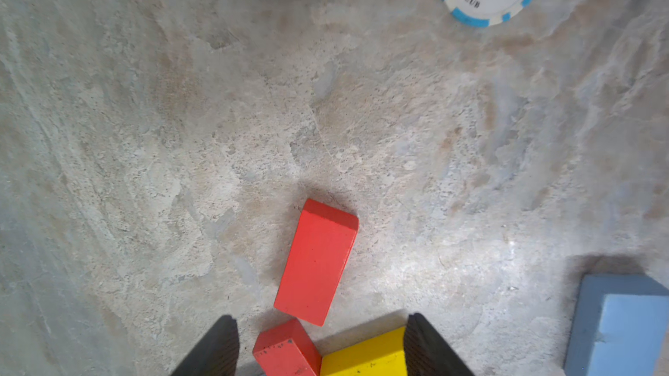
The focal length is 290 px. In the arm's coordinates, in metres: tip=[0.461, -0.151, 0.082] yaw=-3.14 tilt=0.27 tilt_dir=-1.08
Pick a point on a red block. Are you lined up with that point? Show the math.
Red block: pixel (327, 227)
Going straight down, the gripper lands at: (335, 246)
Offset right in the picture ~ -0.004 m
Offset up in the picture ~ 0.008 m
Picture right, in the arm's axes = (cos(yaw), sin(yaw)) = (cos(-3.14), sin(-3.14)) = (-1.000, -0.002)
Picture up, in the arm's axes = (-sin(yaw), cos(yaw)) = (0.002, -1.000)
Move = offset right * picture right + offset up * picture up = -0.004 * (-1.000, -0.002) + 0.008 * (0.002, -1.000) = (0.004, -0.008) m
New position = tip + move = (0.461, -0.151) + (0.004, -0.008) = (0.465, -0.159) m
Length of the move = sqrt(0.004**2 + (-0.008)**2) = 0.009 m
Lined up (within 0.02 m)? 0.009 < 0.02, so yes
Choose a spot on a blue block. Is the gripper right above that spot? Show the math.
Blue block: pixel (626, 304)
Going straight down, the gripper lands at: (335, 246)
Offset right in the picture ~ 0.133 m
Offset up in the picture ~ -0.019 m
Picture right, in the arm's axes = (cos(yaw), sin(yaw)) = (cos(-3.14), sin(-3.14)) = (-1.000, -0.002)
Picture up, in the arm's axes = (-sin(yaw), cos(yaw)) = (0.002, -1.000)
Move = offset right * picture right + offset up * picture up = 0.133 * (-1.000, -0.002) + (-0.019) * (0.002, -1.000) = (-0.133, 0.019) m
New position = tip + move = (0.461, -0.151) + (-0.133, 0.019) = (0.328, -0.132) m
Length of the move = sqrt((-0.133)**2 + 0.019**2) = 0.134 m
Lined up (within 0.02 m)? 0.134 >= 0.02, so no
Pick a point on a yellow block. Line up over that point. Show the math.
Yellow block: pixel (365, 370)
Going straight down, the gripper lands at: (335, 246)
Offset right in the picture ~ 0.017 m
Offset up in the picture ~ -0.073 m
Picture right, in the arm's axes = (cos(yaw), sin(yaw)) = (cos(-3.14), sin(-3.14)) = (-1.000, -0.002)
Picture up, in the arm's axes = (-sin(yaw), cos(yaw)) = (0.002, -1.000)
Move = offset right * picture right + offset up * picture up = 0.017 * (-1.000, -0.002) + (-0.073) * (0.002, -1.000) = (-0.017, 0.073) m
New position = tip + move = (0.461, -0.151) + (-0.017, 0.073) = (0.444, -0.078) m
Length of the move = sqrt((-0.017)**2 + 0.073**2) = 0.075 m
Lined up before the move (within 0.02 m)? 0.075 >= 0.02, so no
